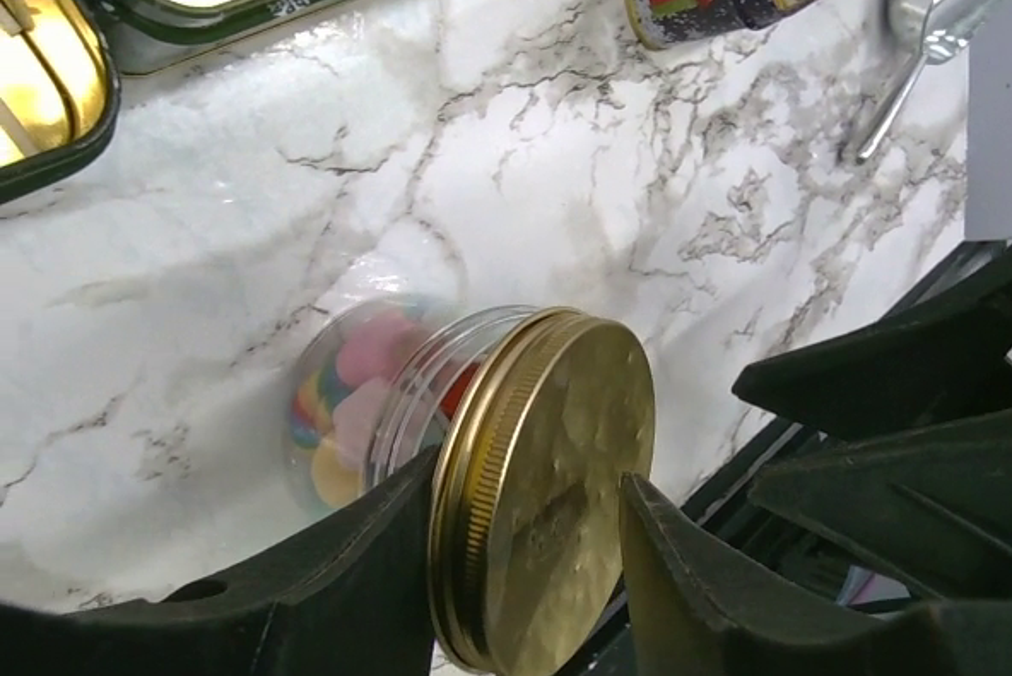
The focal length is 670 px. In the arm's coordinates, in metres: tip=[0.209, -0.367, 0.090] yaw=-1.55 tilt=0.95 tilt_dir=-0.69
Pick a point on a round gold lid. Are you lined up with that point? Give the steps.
Round gold lid: pixel (553, 423)
Going straight down, the gripper lands at: (522, 491)
Offset right in the picture: about 0.002 m
Offset up in the picture: about 0.016 m
Picture right, in the arm's axes = (cos(yaw), sin(yaw)) = (cos(-1.55), sin(-1.55)) = (0.021, -1.000)
Picture up, in the arm's axes = (-sin(yaw), cos(yaw)) = (1.000, 0.021)
Move = offset right * picture right + offset up * picture up = 0.002 * (0.021, -1.000) + 0.016 * (1.000, 0.021) = (0.016, -0.002) m
New position = tip + move = (0.209, -0.367) + (0.016, -0.002) = (0.225, -0.369) m
Distance to move = sqrt(0.016^2 + (-0.002)^2) = 0.016 m
Lined up (within 0.02 m)? 0.016 < 0.02, so yes
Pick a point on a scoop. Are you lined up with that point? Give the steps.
Scoop: pixel (932, 21)
Going straight down, the gripper lands at: (522, 491)
Offset right in the picture: about 0.318 m
Offset up in the picture: about 0.176 m
Picture right, in the arm's axes = (cos(yaw), sin(yaw)) = (cos(-1.55), sin(-1.55)) = (0.021, -1.000)
Picture up, in the arm's axes = (-sin(yaw), cos(yaw)) = (1.000, 0.021)
Move = offset right * picture right + offset up * picture up = 0.318 * (0.021, -1.000) + 0.176 * (1.000, 0.021) = (0.183, -0.314) m
New position = tip + move = (0.209, -0.367) + (0.183, -0.314) = (0.392, -0.681) m
Distance to move = sqrt(0.183^2 + (-0.314)^2) = 0.363 m
Lined up (within 0.02 m)? 0.363 >= 0.02, so no
